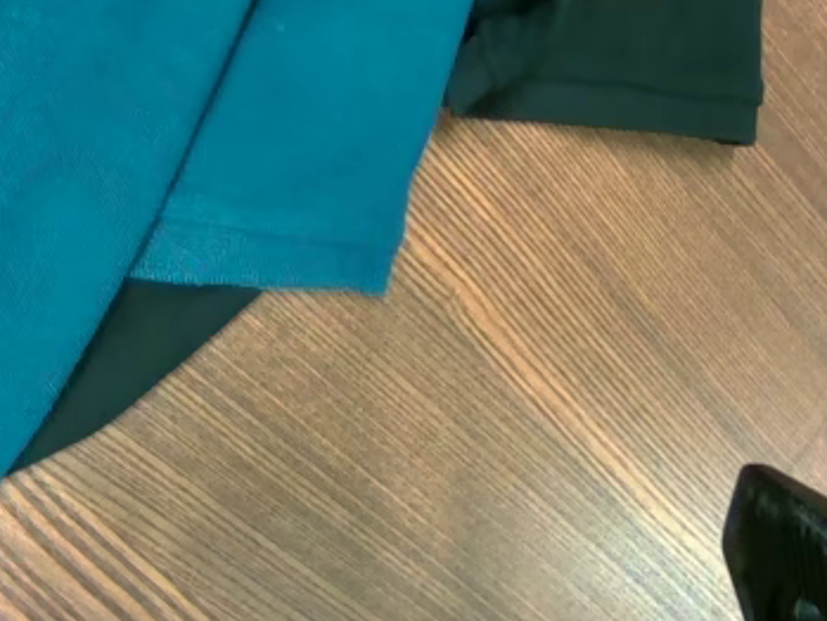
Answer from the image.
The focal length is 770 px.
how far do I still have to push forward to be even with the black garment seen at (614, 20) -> about 19.7cm
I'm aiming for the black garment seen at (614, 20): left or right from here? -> right
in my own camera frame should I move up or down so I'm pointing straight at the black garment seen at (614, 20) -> up
